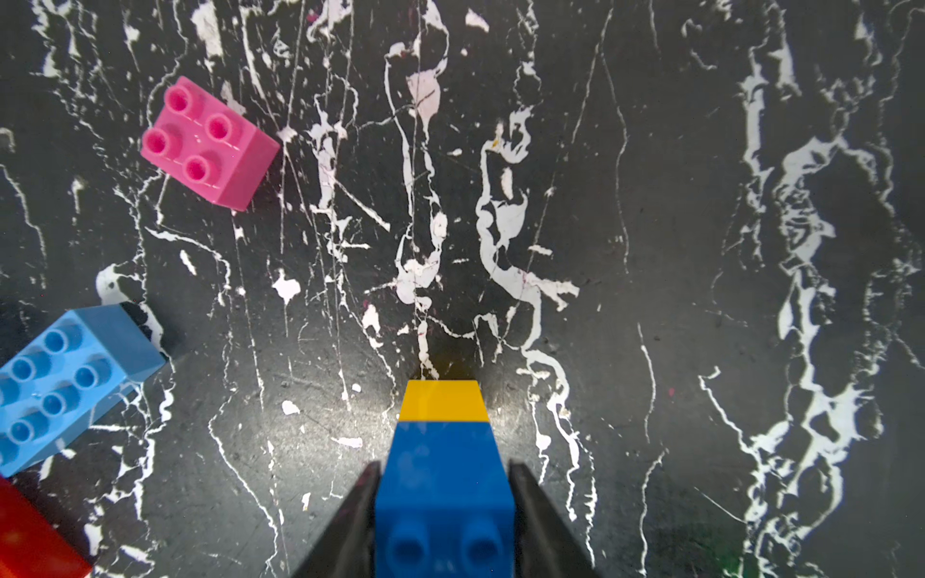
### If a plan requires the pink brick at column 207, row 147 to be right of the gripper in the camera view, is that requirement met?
no

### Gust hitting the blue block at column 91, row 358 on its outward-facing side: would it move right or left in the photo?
right

